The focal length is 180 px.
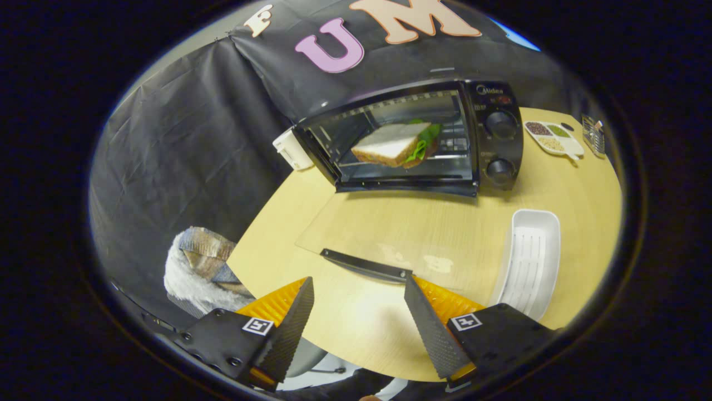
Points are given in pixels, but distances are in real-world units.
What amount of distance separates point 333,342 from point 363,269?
15.5 cm

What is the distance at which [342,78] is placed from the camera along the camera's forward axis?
57.0 cm

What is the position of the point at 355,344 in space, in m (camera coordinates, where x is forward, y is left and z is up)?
(0.195, 0.007, -0.231)

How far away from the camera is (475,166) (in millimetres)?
202

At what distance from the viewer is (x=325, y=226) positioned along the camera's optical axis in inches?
14.68

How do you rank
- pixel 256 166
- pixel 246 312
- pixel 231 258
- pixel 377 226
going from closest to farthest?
pixel 246 312, pixel 377 226, pixel 231 258, pixel 256 166

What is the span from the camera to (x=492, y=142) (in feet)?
0.511

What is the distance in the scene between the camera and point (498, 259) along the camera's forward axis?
178mm

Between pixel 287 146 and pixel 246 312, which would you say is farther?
pixel 287 146

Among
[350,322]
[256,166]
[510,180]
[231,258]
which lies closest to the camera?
[510,180]

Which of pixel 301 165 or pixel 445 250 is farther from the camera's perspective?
pixel 301 165

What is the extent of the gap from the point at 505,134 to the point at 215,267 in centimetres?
82.0

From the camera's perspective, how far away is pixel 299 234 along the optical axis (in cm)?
40.1

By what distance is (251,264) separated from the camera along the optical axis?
418 mm

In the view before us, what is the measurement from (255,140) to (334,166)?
2.165ft

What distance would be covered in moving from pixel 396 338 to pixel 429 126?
0.354 m

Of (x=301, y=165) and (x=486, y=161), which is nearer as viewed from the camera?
(x=486, y=161)

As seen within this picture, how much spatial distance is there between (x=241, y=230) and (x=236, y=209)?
11.6 centimetres

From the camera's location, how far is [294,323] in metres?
0.081

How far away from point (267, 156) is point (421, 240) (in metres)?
0.839

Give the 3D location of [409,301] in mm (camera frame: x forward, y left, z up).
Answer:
(122, -39, -85)

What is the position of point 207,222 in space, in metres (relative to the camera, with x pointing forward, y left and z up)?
(0.574, 0.653, -0.072)

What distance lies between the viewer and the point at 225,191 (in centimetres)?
64.8
